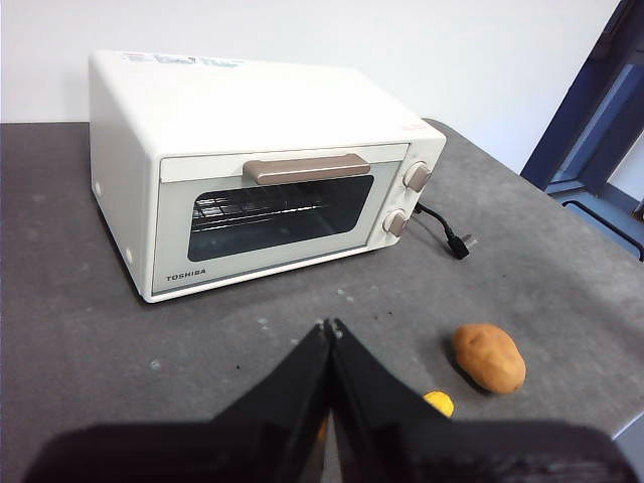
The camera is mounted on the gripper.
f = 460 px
closer: the spot at pixel column 492, row 391 or the spot at pixel column 469, row 83 ... the spot at pixel column 492, row 391
the spot at pixel column 541, row 63 depth estimate ... 5ft
measured distance the spot at pixel column 469, row 83 to the spot at pixel column 357, row 115 ... 3ft
nearer to lens (the spot at pixel column 502, row 121 / the spot at pixel column 495, row 45) ... the spot at pixel column 495, row 45
measured distance the spot at pixel column 495, row 45 to the spot at pixel column 492, row 391 ... 3ft
distance camera to the spot at pixel column 357, row 115 ... 2ft
